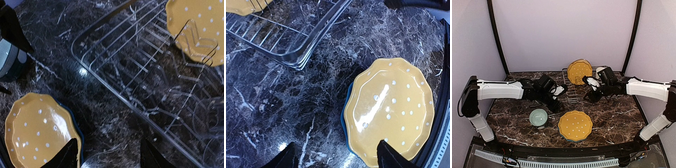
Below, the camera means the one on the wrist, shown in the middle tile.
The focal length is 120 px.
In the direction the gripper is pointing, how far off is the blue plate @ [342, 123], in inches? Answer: 2.8
